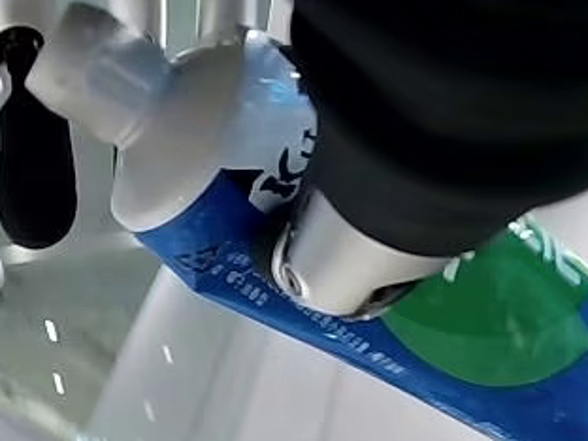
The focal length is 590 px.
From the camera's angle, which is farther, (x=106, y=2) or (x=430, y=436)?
(x=430, y=436)

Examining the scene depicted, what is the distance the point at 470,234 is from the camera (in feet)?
0.341

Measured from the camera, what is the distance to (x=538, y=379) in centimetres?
17.0

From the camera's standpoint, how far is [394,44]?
2.78 inches

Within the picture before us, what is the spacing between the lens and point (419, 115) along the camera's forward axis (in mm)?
81

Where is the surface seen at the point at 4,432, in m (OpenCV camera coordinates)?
(-0.273, 0.200, 0.526)

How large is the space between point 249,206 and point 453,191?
2.16 inches

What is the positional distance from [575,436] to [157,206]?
0.131 meters

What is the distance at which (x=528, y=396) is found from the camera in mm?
171

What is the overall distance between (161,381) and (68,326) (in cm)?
14.9

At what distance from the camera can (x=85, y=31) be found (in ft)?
0.361

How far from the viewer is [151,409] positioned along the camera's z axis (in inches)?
26.74

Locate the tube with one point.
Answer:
(449, 325)

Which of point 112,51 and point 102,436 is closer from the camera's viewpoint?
point 112,51

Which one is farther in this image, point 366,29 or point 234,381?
point 234,381

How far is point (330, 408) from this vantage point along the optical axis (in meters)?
0.989

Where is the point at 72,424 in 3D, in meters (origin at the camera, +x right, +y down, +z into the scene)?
(-0.230, 0.211, 0.586)

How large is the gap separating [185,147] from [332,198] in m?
0.038
